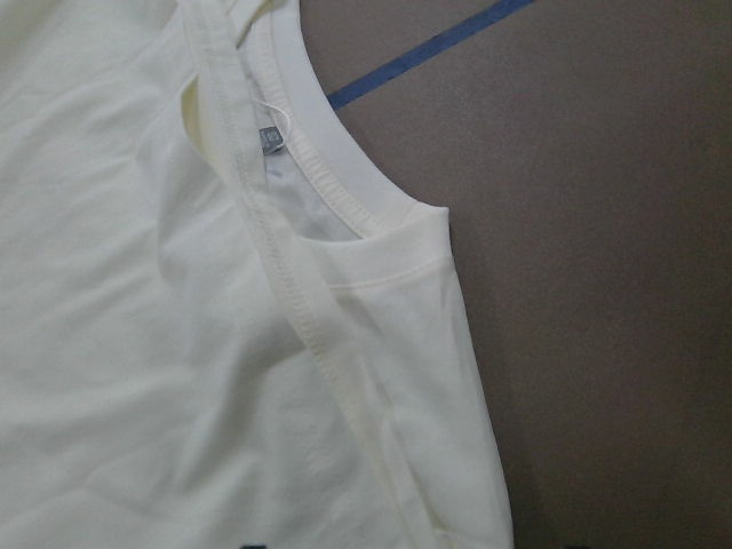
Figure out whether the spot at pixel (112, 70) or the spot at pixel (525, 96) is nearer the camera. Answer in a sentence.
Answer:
Of the spot at pixel (112, 70) and the spot at pixel (525, 96), the one nearer the lens is the spot at pixel (525, 96).
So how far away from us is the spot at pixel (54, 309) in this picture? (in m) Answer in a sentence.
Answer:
From where the picture was taken, the spot at pixel (54, 309) is about 0.251 m away.
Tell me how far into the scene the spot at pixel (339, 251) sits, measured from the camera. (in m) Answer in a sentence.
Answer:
In camera coordinates, the spot at pixel (339, 251) has a depth of 0.229 m.
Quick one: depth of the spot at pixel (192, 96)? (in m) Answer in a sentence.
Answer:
The camera is separated from the spot at pixel (192, 96) by 0.267 m.
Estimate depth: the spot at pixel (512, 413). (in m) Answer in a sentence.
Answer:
The distance between the lens and the spot at pixel (512, 413) is 0.192 m.
